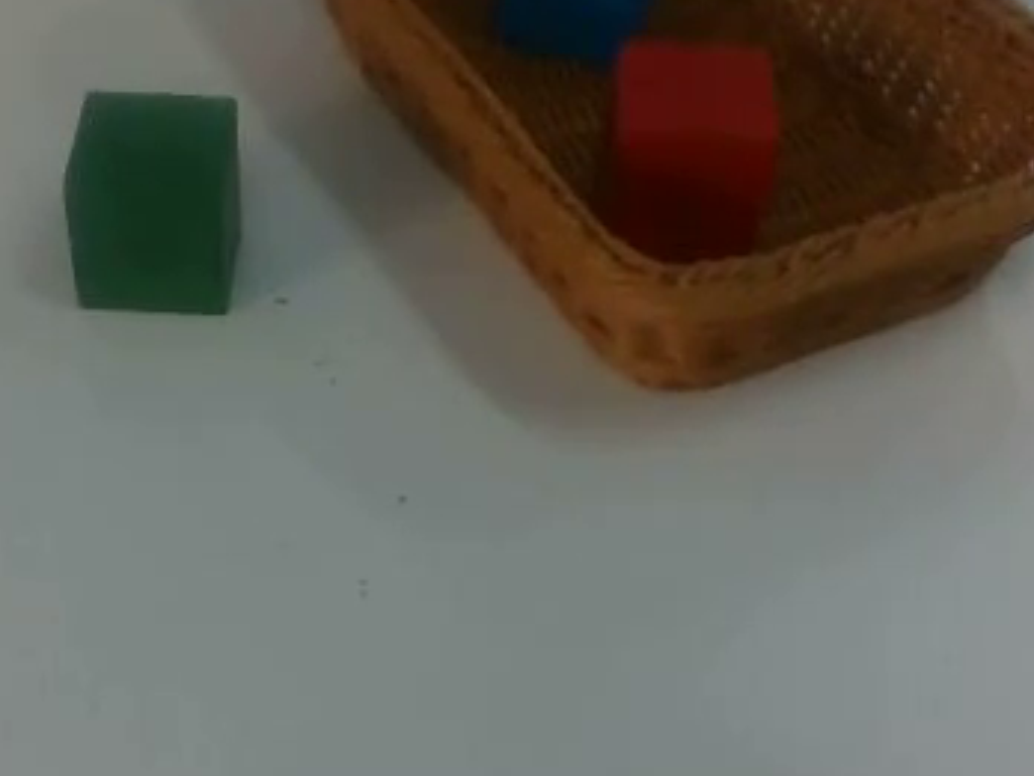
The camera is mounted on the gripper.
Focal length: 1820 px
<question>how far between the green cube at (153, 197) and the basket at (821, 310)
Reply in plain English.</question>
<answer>The straight-line distance between the green cube at (153, 197) and the basket at (821, 310) is 20.6 cm.</answer>
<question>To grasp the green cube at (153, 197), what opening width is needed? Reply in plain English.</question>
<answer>Side to side, the width of the green cube at (153, 197) is about 5.4 cm.</answer>
